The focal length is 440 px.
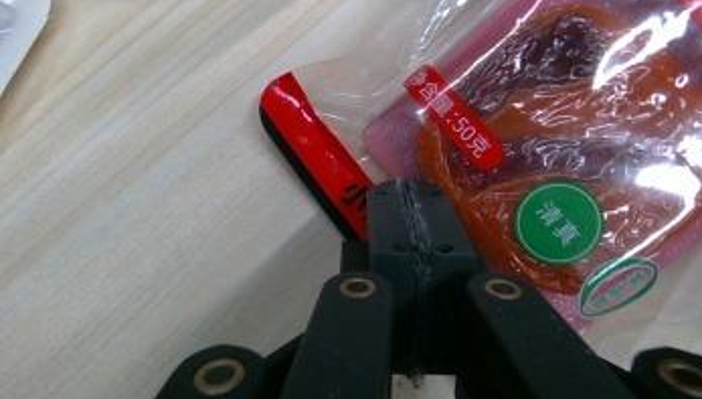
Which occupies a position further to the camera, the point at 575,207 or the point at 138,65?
the point at 138,65

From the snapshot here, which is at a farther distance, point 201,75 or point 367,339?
point 201,75

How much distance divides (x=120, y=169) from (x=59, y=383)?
2.02 inches

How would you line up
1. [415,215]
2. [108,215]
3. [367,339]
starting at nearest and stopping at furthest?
[367,339] < [415,215] < [108,215]

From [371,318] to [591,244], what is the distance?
0.056 metres

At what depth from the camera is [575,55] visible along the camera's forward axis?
0.327 ft

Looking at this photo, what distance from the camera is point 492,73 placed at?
0.336ft

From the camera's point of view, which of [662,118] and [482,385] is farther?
[662,118]

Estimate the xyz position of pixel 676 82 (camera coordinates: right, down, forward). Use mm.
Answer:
(77, -28, 100)

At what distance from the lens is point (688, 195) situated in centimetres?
10.5

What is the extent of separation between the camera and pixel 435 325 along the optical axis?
0.077 m

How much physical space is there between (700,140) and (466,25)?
69 millimetres

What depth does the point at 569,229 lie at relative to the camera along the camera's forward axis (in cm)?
9.1

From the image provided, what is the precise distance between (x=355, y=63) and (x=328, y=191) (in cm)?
4.0

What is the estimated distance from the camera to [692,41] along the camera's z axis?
11.0 centimetres

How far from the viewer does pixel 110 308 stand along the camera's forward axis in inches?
4.13

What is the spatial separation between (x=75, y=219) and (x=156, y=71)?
0.145ft

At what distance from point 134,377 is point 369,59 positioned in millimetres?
101

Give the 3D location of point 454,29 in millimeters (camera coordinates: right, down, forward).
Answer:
(31, -51, 129)

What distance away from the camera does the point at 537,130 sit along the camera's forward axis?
95 millimetres

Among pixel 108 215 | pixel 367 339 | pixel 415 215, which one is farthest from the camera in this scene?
pixel 108 215

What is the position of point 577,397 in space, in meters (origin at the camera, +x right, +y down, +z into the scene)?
(0.025, 0.022, 0.048)

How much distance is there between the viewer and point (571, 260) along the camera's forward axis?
0.091 m
